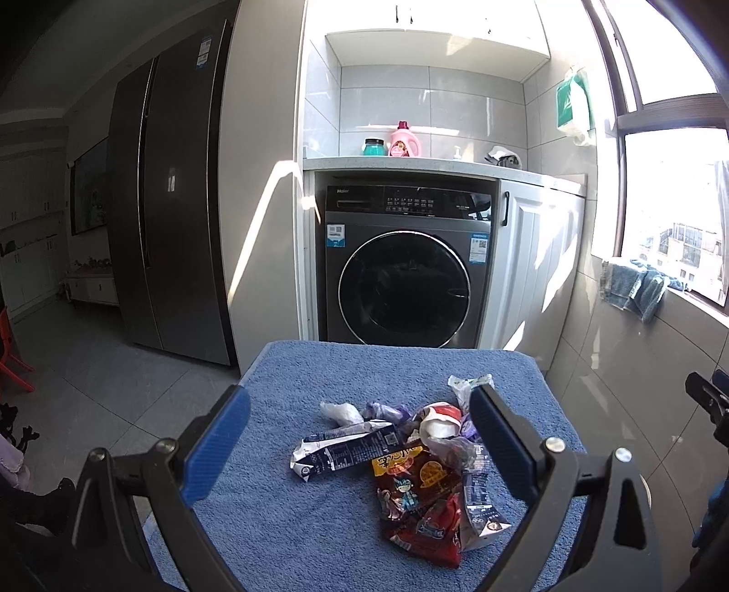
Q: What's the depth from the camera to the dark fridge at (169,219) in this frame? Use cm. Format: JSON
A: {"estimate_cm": 101.5}
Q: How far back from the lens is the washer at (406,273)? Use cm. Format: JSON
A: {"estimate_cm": 96.4}
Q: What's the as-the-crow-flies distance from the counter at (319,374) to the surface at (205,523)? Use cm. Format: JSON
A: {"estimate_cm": 33.7}
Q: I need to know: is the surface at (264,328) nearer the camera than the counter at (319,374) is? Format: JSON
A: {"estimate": false}
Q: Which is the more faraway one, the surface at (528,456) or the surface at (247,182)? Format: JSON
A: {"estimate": "surface at (247,182)"}
